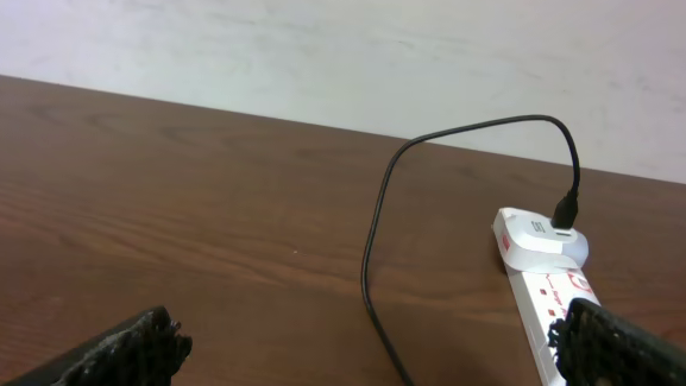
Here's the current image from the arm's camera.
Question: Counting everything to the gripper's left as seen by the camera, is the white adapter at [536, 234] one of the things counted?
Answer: no

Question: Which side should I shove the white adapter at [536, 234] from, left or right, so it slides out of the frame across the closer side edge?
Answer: left

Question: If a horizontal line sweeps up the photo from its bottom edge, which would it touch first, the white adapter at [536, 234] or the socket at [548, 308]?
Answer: the socket

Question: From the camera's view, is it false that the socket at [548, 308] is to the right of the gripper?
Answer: no

